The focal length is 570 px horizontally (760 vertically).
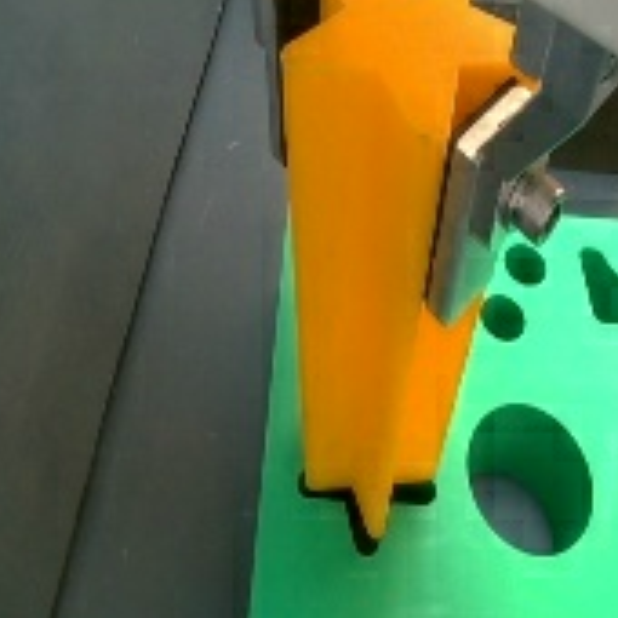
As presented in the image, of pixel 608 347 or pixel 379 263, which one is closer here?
pixel 379 263

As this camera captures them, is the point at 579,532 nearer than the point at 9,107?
Yes

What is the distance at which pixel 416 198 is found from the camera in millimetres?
128

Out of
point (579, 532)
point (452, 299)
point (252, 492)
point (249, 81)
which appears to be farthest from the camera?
point (249, 81)

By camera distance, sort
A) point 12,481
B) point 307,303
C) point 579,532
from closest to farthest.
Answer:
point 307,303 → point 579,532 → point 12,481

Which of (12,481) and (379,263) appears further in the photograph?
(12,481)

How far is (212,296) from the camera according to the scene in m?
0.35

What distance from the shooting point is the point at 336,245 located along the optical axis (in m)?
0.15

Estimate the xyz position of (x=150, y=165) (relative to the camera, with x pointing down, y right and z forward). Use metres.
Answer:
(-0.070, -0.102, 0.376)

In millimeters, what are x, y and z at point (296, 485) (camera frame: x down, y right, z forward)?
(54, -5, 234)

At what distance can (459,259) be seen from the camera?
0.422 feet

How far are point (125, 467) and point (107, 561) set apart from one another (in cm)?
3.7

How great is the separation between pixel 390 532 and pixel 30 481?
0.537 feet

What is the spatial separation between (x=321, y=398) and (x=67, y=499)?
152 mm

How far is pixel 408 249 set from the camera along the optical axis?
5.44 inches

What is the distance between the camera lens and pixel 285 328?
0.892 feet

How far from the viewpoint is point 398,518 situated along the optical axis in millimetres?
226

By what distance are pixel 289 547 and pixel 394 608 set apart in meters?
0.04

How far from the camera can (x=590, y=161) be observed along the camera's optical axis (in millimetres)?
395

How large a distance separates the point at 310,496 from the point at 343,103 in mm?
144

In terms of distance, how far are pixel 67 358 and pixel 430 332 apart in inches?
8.10

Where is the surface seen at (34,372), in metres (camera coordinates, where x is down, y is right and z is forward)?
(0.023, -0.131, 0.278)

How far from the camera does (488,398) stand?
0.826 feet
